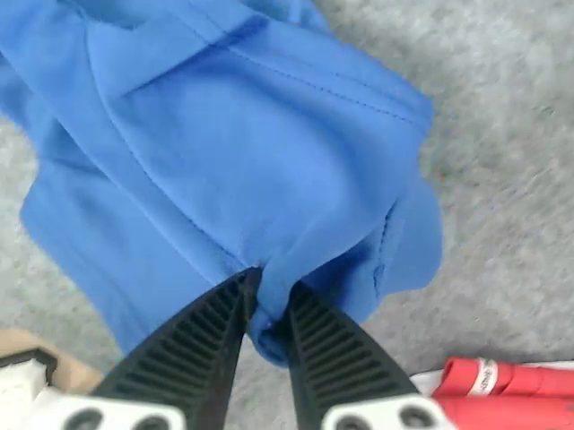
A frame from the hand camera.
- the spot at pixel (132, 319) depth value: 8.9 inches
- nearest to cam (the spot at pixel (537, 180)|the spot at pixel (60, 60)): the spot at pixel (60, 60)
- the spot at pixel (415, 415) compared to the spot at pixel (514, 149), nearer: the spot at pixel (415, 415)
